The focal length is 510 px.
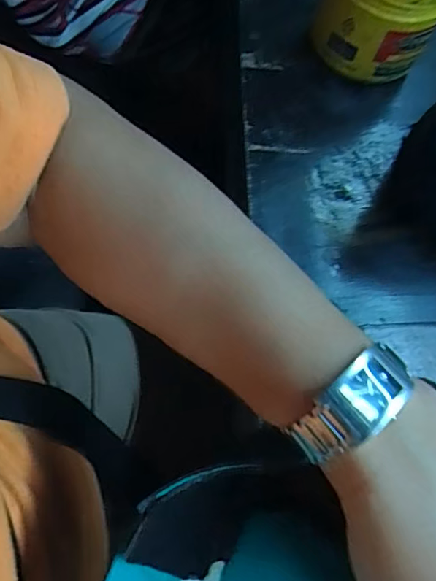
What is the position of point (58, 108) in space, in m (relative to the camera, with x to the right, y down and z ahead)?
(-0.067, -0.077, 0.216)

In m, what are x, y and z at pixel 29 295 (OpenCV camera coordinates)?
(-0.176, 0.005, 0.479)

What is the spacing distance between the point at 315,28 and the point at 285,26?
0.091 feet

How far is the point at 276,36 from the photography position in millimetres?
423

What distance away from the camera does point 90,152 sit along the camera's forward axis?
0.215m

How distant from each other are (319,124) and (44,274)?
27.4cm

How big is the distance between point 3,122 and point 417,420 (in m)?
0.191

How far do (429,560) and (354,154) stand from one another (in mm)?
302

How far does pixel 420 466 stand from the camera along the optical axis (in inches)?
6.78

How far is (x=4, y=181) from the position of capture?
0.204 metres

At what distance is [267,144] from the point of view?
390mm

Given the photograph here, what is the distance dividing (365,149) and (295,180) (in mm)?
66

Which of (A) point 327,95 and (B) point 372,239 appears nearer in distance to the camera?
(B) point 372,239

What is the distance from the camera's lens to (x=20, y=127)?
207 mm

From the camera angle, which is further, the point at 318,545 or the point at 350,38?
the point at 350,38

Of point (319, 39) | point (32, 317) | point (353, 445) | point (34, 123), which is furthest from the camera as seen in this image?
point (32, 317)

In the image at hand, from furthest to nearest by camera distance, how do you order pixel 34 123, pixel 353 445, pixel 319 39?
pixel 319 39 > pixel 34 123 > pixel 353 445

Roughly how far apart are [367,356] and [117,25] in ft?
1.858

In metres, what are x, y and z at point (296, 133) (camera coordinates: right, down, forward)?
(0.061, -0.123, 0.399)

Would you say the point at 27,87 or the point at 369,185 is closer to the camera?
the point at 27,87

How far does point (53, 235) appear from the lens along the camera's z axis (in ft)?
0.743

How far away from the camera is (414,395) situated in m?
0.179

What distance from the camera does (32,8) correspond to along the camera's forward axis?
24.48 inches
